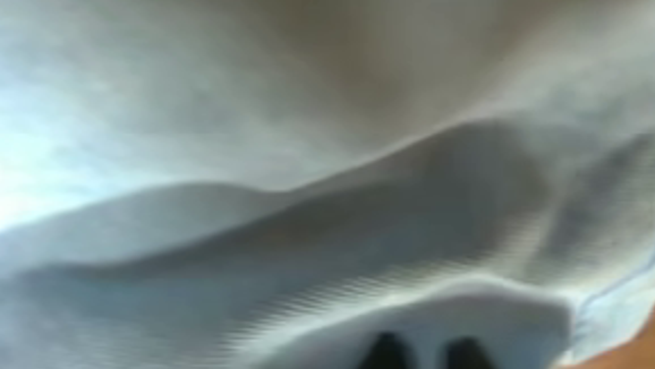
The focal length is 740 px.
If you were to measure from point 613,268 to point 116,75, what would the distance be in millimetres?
87

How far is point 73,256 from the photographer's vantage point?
13.1cm

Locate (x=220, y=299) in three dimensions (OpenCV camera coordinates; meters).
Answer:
(-0.017, 0.019, 0.127)

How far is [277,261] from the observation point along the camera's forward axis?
0.123m

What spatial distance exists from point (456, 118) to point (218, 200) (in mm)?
40

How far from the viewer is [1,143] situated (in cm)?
11.1

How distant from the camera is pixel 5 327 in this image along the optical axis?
0.459ft

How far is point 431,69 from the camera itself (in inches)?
3.94

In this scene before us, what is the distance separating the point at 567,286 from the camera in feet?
0.416

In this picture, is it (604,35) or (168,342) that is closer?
(604,35)

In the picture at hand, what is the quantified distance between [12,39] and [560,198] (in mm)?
83

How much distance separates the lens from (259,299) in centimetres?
12.5

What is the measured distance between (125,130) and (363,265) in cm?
4.2

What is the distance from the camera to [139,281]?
0.130 m

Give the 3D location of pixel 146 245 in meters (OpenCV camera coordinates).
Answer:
(-0.029, 0.010, 0.128)

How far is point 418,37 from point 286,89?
2.0 cm

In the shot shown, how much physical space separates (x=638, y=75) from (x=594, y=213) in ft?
0.089

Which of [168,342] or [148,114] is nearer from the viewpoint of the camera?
[148,114]

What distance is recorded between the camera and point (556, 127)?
0.359 feet

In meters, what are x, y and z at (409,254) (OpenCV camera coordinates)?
(0.013, 0.011, 0.119)
